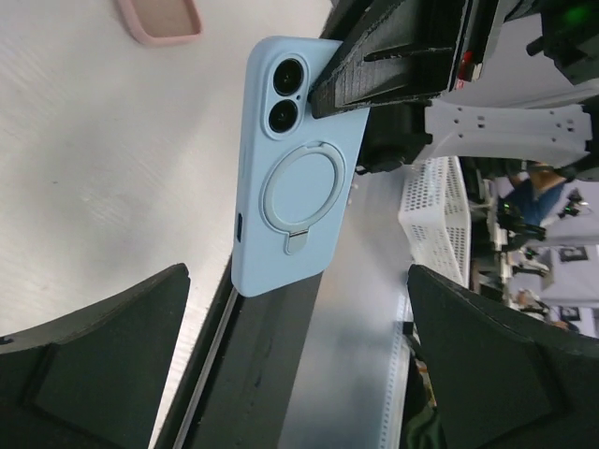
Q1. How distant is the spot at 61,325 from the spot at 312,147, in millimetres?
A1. around 141 millimetres

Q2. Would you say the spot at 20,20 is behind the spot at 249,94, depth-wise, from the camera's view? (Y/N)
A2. Y

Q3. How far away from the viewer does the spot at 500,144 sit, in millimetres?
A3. around 435 millimetres

